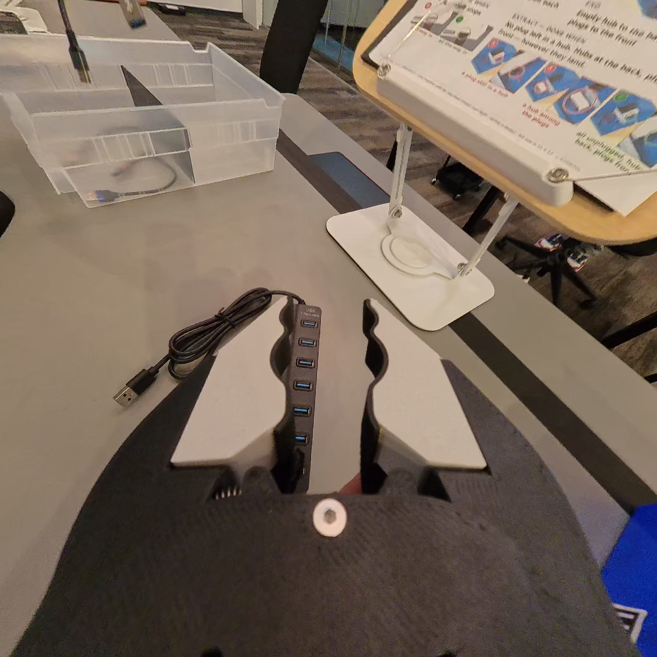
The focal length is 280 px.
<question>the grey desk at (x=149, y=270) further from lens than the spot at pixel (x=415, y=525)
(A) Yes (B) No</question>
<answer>(A) Yes</answer>
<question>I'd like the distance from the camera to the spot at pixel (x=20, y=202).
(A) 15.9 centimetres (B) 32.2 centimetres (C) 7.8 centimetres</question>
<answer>(B) 32.2 centimetres</answer>
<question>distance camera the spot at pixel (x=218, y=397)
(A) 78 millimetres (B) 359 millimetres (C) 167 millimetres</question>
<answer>(A) 78 millimetres</answer>
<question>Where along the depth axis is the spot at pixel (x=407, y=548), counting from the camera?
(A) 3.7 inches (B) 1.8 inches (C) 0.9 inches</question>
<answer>(B) 1.8 inches</answer>
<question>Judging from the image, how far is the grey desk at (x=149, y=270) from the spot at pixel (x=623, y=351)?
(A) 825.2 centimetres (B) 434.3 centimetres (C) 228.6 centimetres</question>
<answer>(C) 228.6 centimetres</answer>
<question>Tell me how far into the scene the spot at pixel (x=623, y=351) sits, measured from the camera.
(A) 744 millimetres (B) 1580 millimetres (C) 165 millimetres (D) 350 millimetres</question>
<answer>(B) 1580 millimetres</answer>
